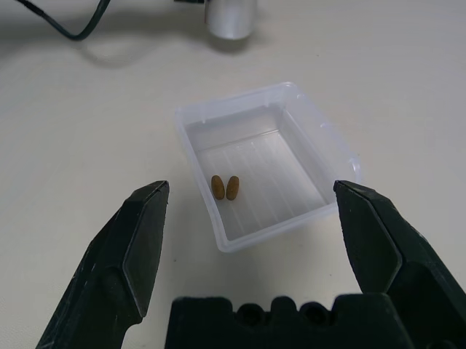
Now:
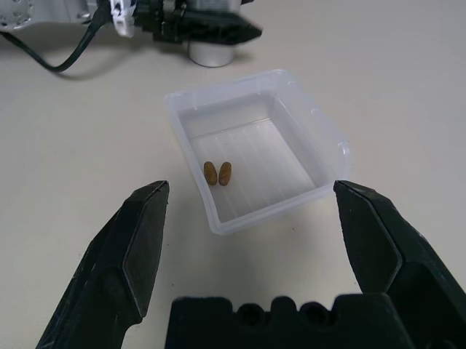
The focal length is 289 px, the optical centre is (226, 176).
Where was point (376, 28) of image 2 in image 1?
[386, 38]
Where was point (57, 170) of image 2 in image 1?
[64, 182]
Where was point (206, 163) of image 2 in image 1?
[213, 177]
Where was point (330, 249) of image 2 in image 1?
[340, 267]
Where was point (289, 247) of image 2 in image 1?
[297, 265]
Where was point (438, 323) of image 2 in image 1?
on the gripper
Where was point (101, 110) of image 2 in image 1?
[109, 120]
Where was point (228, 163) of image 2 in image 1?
[236, 178]
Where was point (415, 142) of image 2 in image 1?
[427, 156]
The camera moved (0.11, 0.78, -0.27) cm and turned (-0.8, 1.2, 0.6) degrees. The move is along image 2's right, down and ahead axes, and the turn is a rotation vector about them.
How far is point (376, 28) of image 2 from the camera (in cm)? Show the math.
Same point in image 1: (386, 38)
Lens distortion: small
Without the rotation = (386, 38) rotated by (0.8, -1.2, -0.6) degrees = (378, 33)
Shift in y = 33 − 28 = 5 px, too small to triangulate
Estimated depth ≈ 38.4 cm
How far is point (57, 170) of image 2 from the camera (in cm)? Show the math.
Same point in image 1: (64, 182)
Lens distortion: small
Without the rotation = (64, 182) rotated by (0.8, -1.2, -0.6) degrees = (56, 180)
Shift in y = 180 − 170 = 10 px
Pixels from centre = 180 − 176 = 4 px
Depth = (focal length × move down − pixels from centre × move ahead) / shift = (289 × 0.78 − 4 × (-0.27)) / 10 = (225.42 − (-1.08)) / 10 = 226.5 / 10 = 22.6 cm
